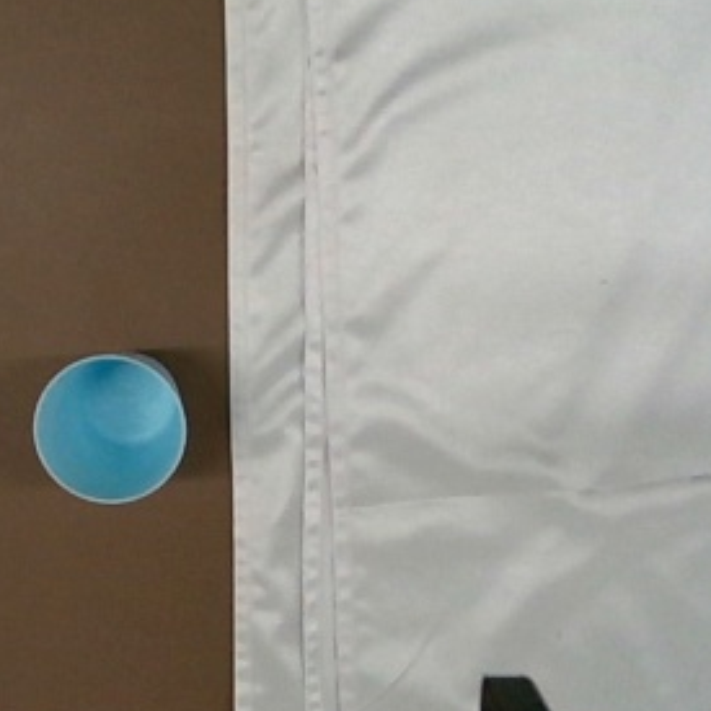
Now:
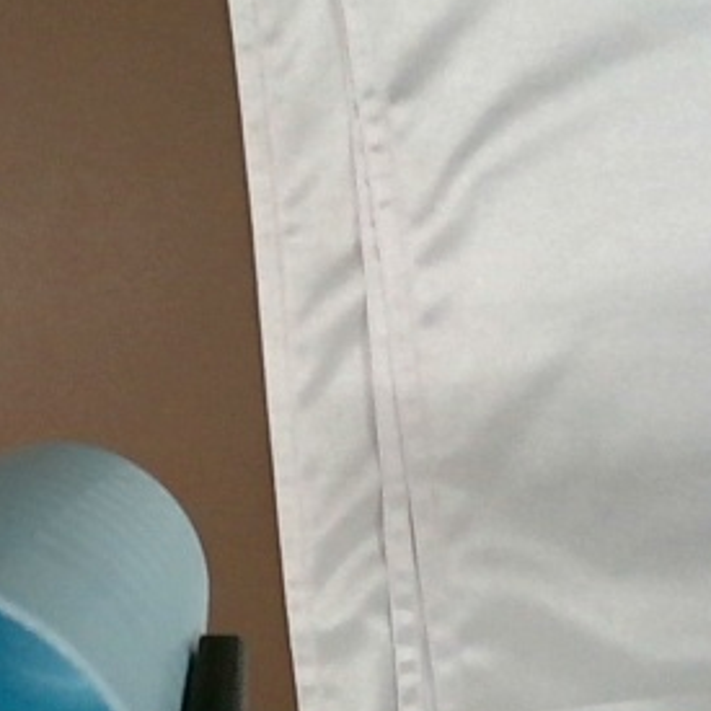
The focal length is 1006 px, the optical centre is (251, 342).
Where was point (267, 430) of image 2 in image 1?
[227, 289]
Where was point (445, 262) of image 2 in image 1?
[363, 178]
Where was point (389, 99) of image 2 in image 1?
[333, 58]
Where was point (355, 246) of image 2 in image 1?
[300, 162]
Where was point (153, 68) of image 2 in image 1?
[165, 18]
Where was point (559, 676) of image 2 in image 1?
[417, 476]
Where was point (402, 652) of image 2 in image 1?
[309, 454]
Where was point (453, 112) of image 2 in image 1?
[378, 72]
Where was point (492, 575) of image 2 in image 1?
[377, 403]
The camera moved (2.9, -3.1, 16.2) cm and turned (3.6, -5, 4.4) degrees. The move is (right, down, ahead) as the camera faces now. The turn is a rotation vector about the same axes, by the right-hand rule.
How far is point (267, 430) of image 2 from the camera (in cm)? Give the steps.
In image 1: (227, 289)
Lens distortion: small
Corrected for the turn = (227, 289) rotated by (-3.6, 5, -4.4) degrees = (313, 351)
Parallax in y = 351 − 430 = -79 px
Pixels from centre = 351 − 342 = 9 px
Depth = (focal length × move down − pixels from centre × move ahead) / parallax = (1006 × (-3.1) − 9 × 16.2) / (-79) = (-3118.6 − 145.8) / (-79) = -3264.4 / (-79) = 41.3 cm
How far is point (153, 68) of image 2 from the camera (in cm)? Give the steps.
In image 1: (165, 18)
Lens distortion: small
Corrected for the turn = (165, 18) rotated by (-3.6, 5, -4.4) degrees = (232, 92)
Parallax in x = 232 − 153 = 79 px
Pixels from centre = 232 − 251 = -19 px
Depth = (focal length × move right − pixels from centre × move ahead) / parallax = (1006 × 2.9 − (-19) × 16.2) / 79 = (2917.4 − (-307.8)) / 79 = 3225.2 / 79 = 40.8 cm
